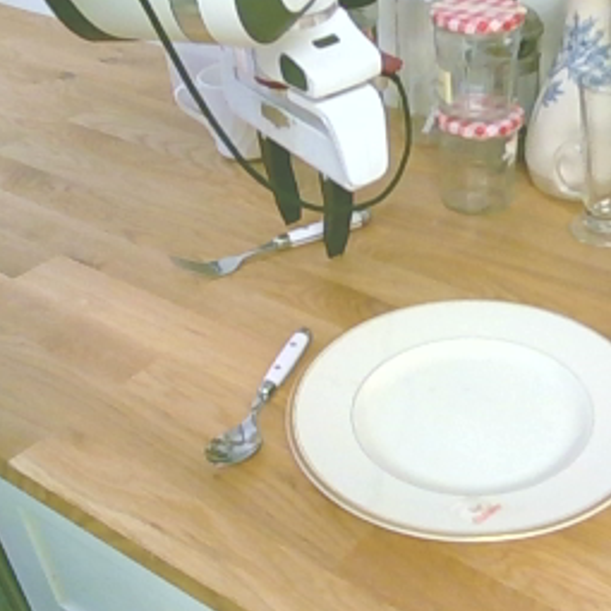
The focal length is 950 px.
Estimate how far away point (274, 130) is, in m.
0.80
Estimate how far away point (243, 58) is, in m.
0.73
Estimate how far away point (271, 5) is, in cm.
60.5
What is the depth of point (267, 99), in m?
0.79
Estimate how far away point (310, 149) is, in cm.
76.7
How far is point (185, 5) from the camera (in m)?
0.60
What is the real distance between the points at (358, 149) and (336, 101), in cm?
3.9
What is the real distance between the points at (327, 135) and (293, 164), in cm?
13.8
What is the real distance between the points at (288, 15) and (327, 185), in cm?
18.6
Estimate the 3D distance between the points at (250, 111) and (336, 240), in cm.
13.4
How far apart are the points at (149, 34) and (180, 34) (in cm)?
2.5
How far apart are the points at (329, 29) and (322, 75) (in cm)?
5.0
